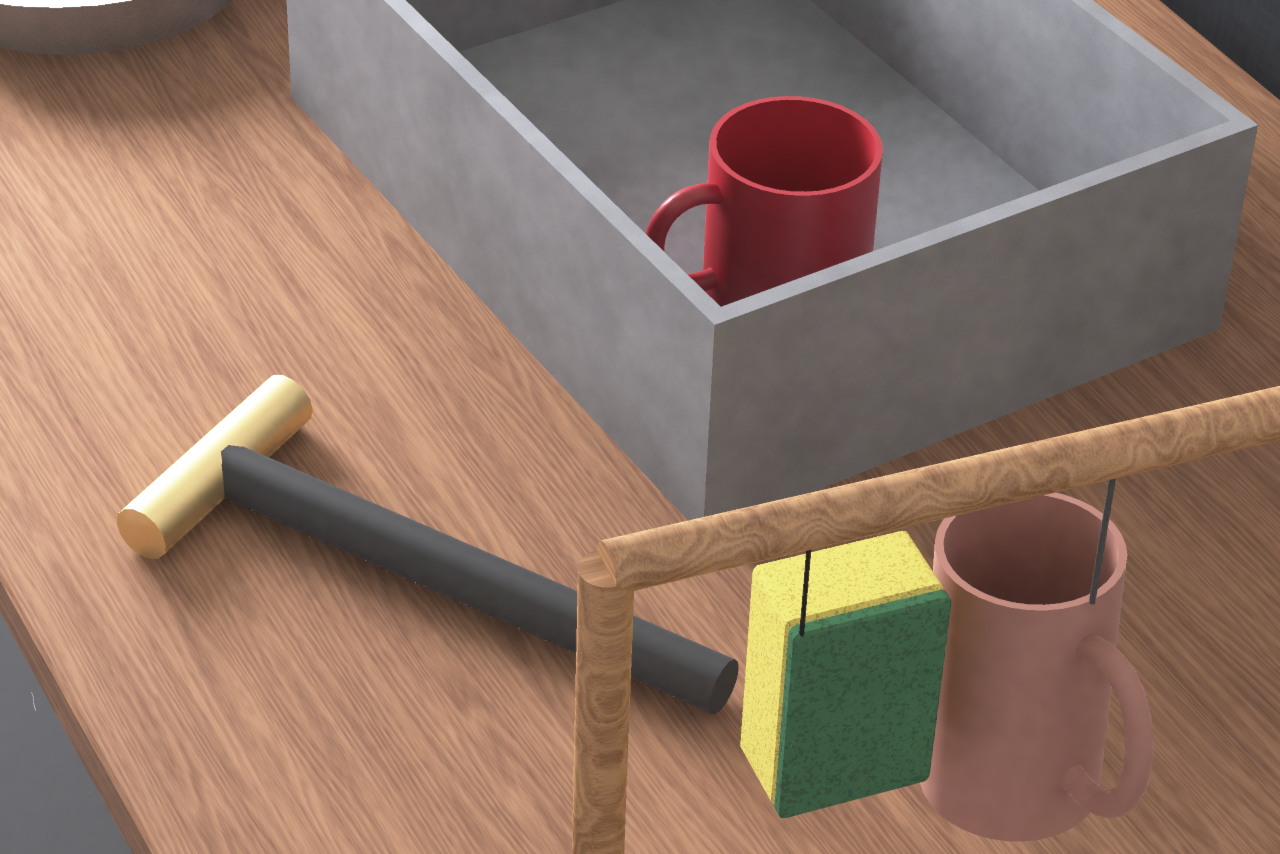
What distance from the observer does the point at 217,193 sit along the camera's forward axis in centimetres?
159.4

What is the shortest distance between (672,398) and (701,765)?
0.579 ft

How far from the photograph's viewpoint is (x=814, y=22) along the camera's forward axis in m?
1.73

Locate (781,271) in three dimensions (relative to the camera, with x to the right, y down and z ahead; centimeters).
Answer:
(6.7, -7.3, 148.0)

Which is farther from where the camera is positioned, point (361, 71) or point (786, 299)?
point (361, 71)

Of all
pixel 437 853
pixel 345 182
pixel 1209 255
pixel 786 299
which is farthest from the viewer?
pixel 345 182

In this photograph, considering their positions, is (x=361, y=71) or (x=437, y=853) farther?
(x=361, y=71)

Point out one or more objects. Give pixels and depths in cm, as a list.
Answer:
- hammer (388,541): 136.4 cm

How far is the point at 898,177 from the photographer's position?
63.67 inches

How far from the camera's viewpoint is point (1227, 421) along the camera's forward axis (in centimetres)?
104.5

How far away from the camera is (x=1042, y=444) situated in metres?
1.03

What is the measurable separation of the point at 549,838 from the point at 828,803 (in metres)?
0.19

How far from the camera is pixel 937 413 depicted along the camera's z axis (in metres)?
1.45

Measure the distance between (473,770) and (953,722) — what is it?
0.805 feet

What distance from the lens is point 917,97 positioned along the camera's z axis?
167.4 cm

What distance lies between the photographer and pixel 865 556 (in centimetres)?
107.3

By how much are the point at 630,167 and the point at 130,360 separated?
287 mm

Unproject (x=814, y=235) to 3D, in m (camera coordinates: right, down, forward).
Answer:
(0.081, -0.089, 1.467)
